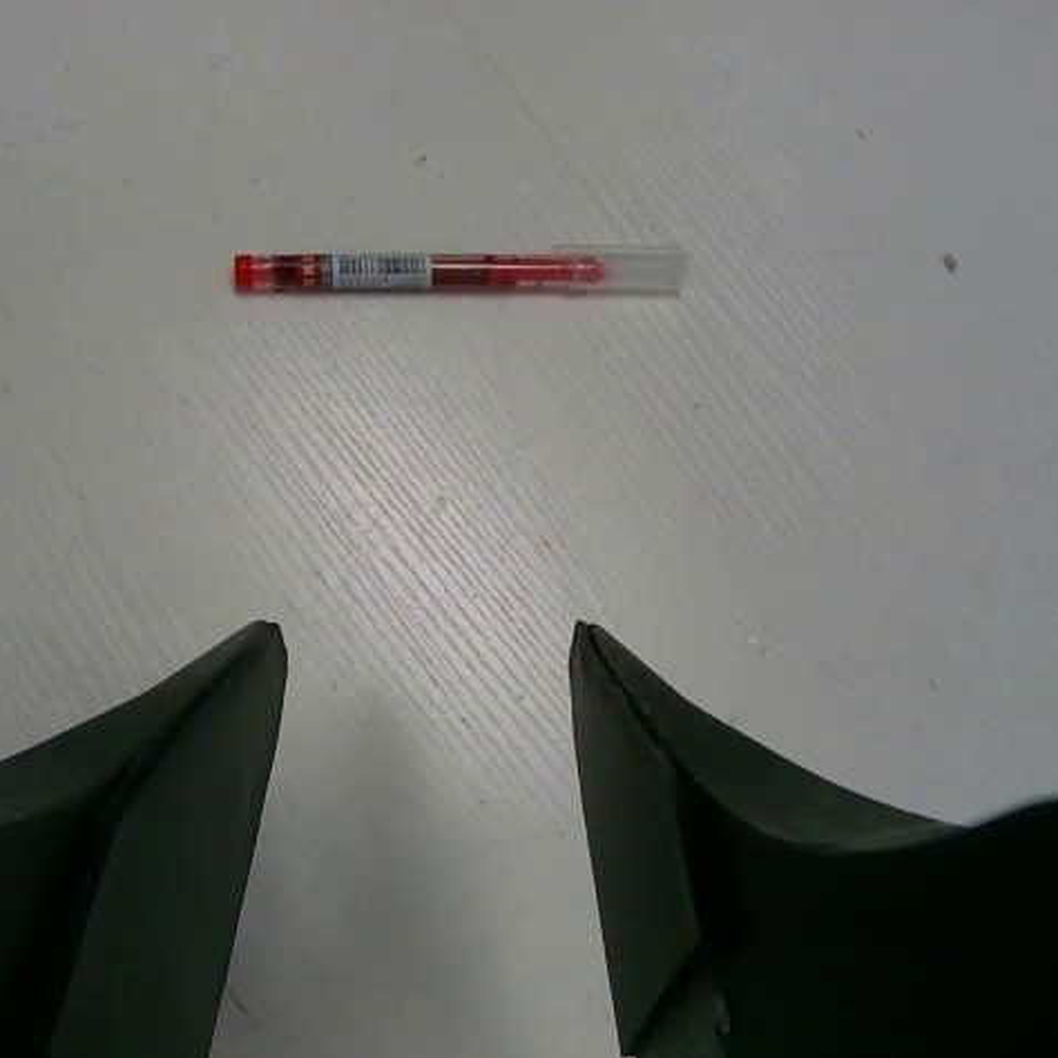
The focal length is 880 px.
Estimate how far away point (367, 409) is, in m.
0.260
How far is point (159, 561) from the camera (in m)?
0.242
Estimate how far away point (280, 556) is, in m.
0.247
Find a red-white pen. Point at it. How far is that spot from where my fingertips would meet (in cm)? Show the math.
Where the fingertips would meet: at (425, 646), depth ≈ 14.9 cm
Red-white pen: at (608, 268), depth ≈ 27.5 cm
Forward = object depth − fingertip depth = 27.5 − 14.9 = 12.6 cm
Right of the fingertips ≈ 5.2 cm
Down from the fingertips ≈ -10.5 cm
Distance = √(forward² + right² + down²) = √(12.6² + 5.2² + (-10.5)²) = 17.2 cm
